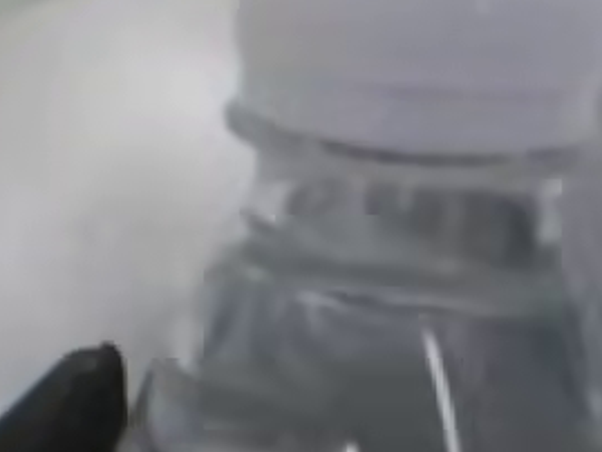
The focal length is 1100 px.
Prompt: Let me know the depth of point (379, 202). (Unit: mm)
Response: 144mm.

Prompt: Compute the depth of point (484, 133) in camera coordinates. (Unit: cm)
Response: 14.2cm.

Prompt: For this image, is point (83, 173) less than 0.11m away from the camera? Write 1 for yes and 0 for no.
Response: 0

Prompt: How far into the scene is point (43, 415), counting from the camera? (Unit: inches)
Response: 4.1in.

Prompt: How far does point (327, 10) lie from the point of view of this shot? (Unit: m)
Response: 0.141m.

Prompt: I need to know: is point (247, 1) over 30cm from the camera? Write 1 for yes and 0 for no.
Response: 0

